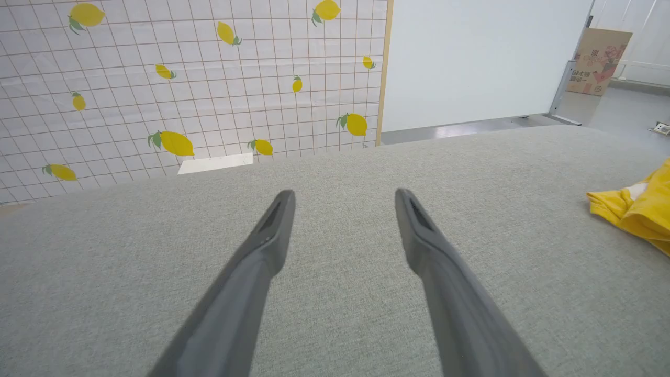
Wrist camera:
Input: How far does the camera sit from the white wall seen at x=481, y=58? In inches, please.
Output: roughly 44 inches
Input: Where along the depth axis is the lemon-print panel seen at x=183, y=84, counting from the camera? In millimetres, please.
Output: roughly 703 millimetres
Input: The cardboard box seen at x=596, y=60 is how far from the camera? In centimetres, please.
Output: roughly 197 centimetres
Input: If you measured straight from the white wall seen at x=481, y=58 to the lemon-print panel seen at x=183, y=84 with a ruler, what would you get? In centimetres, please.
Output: roughly 118 centimetres
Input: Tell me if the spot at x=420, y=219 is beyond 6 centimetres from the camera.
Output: yes
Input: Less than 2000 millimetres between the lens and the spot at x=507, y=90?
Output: yes
